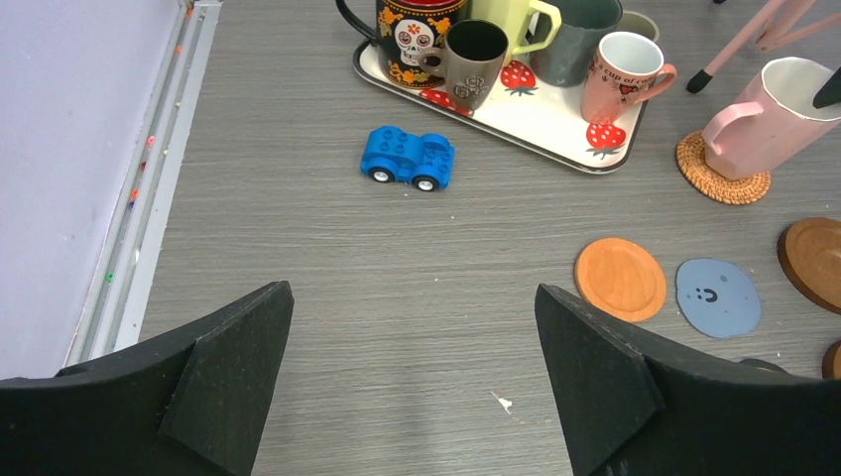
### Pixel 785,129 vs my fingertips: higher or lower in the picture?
higher

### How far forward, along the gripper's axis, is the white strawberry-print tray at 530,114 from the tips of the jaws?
0.369 m

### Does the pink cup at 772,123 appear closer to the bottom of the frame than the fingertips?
no

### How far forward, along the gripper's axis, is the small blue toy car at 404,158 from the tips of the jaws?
0.264 m

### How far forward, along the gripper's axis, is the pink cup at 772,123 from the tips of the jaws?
0.259 m

